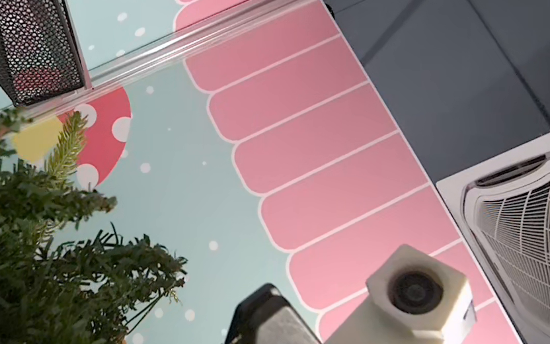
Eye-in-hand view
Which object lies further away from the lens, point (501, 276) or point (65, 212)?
point (501, 276)

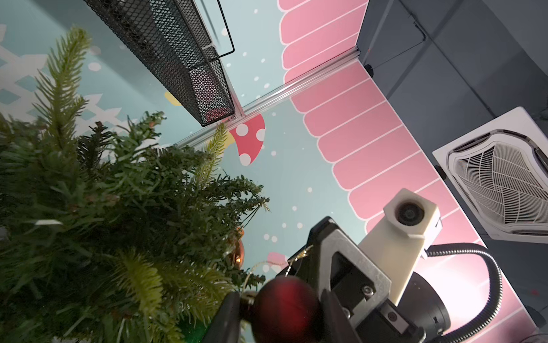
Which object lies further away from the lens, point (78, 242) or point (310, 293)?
point (78, 242)

